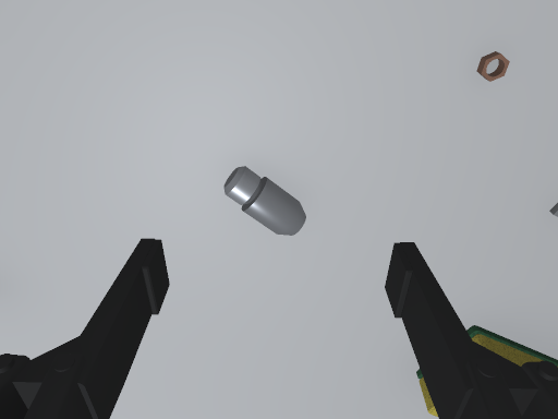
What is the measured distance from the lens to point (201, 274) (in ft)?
0.746

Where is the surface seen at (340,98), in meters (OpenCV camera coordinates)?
(0.028, -0.050, 0.166)

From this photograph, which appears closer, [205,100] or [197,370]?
[205,100]

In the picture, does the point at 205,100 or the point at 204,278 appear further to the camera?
the point at 204,278

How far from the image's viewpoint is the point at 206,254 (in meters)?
0.219

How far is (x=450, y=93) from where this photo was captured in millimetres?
162

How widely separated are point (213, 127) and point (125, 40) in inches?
1.97

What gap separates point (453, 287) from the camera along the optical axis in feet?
0.739

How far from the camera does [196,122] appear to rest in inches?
6.86

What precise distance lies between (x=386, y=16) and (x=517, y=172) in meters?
0.101

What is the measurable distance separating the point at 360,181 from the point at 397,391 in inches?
7.50

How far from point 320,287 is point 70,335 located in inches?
7.24

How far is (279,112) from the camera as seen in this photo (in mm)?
170

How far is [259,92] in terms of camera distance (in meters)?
0.165

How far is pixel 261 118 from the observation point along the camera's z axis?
17.2cm

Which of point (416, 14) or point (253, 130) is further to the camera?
point (253, 130)

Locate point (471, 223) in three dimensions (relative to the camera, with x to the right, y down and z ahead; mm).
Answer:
(104, 7, 199)
